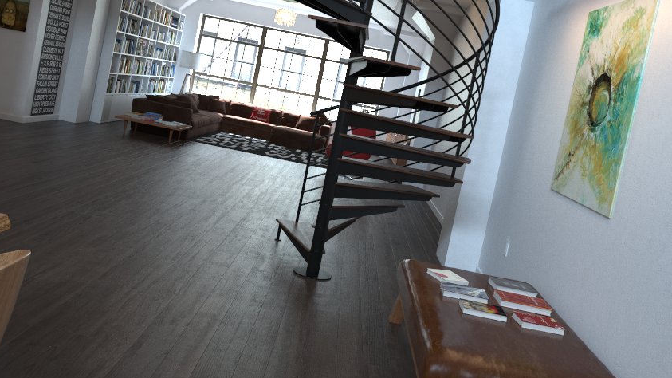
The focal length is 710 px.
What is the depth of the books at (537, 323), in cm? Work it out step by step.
Edge pixels: (512, 317), (563, 327)
Physical span ≈ 26.7 cm
Apparent span = sqrt((563 - 512)^2 + (327 - 317)^2) = 52 px
Distance from the camera = focal length * physical span / apparent span = 710 * 26.7 / 52 = 364.6 cm
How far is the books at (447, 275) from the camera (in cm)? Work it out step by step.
Edge pixels: (427, 273), (466, 280)
Physical span ≈ 23.7 cm
Apparent span = sqrt((466 - 427)^2 + (280 - 273)^2) = 40 px
Distance from the camera = focal length * physical span / apparent span = 710 * 23.7 / 40 = 420.7 cm
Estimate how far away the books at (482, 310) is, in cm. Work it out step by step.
Edge pixels: (459, 305), (506, 315)
Physical span ≈ 24.9 cm
Apparent span = sqrt((506 - 459)^2 + (315 - 305)^2) = 48 px
Distance from the camera = focal length * physical span / apparent span = 710 * 24.9 / 48 = 368.3 cm
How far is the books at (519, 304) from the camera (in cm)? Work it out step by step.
Edge pixels: (493, 296), (551, 308)
Physical span ≈ 33.1 cm
Apparent span = sqrt((551 - 493)^2 + (308 - 296)^2) = 59 px
Distance from the camera = focal length * physical span / apparent span = 710 * 33.1 / 59 = 398.3 cm
